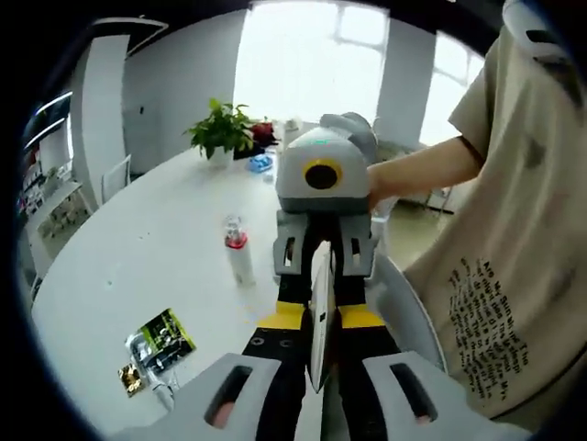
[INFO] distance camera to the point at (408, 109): 1.76 m.
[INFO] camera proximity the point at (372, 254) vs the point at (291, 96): The point at (372, 254).
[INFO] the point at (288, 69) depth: 1.69 m.
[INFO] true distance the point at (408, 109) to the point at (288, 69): 1.47 m.
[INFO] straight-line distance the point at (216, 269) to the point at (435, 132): 2.60 m.
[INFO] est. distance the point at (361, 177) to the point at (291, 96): 2.30 m.
